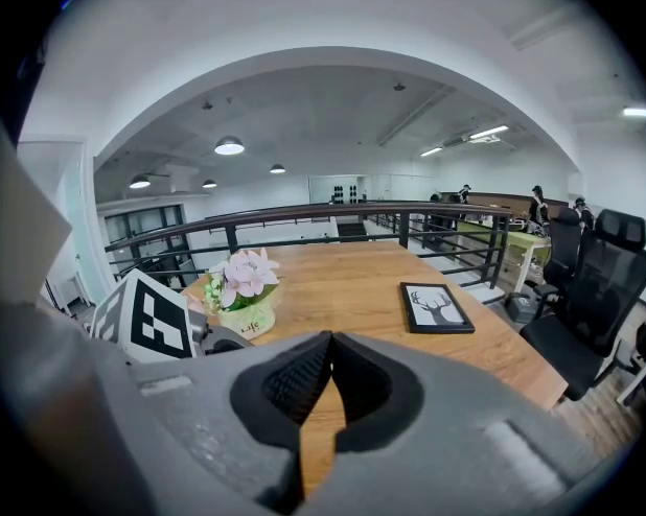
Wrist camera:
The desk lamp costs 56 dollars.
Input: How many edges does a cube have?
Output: Twelve edges
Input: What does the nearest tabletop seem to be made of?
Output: Light brown wood
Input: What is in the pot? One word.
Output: Flowers
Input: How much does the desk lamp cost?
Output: The desk lamp costs 56 dollars.
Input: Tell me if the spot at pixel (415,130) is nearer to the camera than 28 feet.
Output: yes
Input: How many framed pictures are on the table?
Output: Just one
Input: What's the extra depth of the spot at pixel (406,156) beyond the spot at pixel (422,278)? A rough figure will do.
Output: 14 feet
